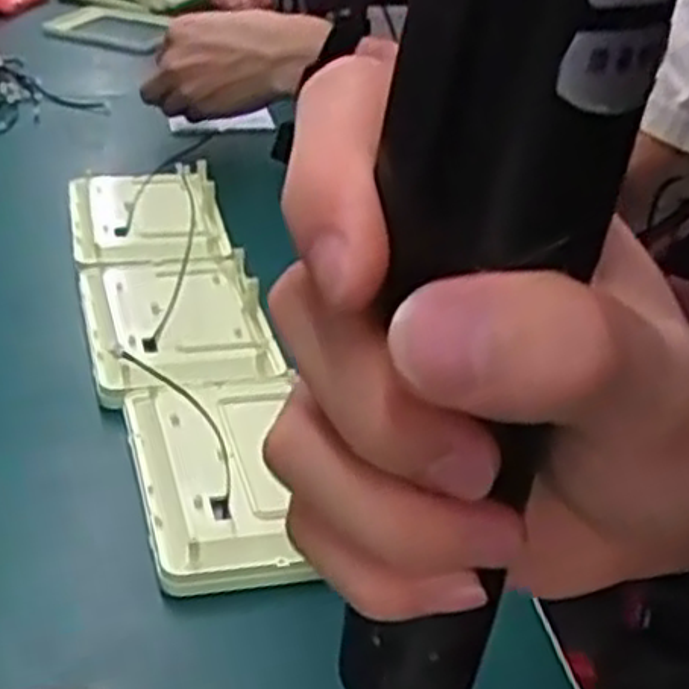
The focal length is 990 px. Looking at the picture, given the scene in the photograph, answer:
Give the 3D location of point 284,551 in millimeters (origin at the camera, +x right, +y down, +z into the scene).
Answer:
(-25, 85, 397)

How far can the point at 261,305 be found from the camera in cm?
56.2

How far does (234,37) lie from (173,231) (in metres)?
0.165

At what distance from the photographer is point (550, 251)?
0.184 m

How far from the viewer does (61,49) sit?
99.7cm

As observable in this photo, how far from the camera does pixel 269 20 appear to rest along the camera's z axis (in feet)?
2.317

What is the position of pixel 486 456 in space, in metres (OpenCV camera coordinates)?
(0.025, 0.021, 0.185)

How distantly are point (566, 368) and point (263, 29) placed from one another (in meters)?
0.588

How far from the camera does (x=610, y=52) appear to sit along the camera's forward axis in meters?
0.159

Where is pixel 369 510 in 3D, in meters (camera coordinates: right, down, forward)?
(0.004, 0.033, 0.194)

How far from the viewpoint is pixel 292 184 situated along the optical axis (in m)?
0.179

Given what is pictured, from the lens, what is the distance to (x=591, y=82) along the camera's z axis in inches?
6.33

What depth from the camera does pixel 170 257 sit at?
60.9 centimetres

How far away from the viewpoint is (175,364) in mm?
507
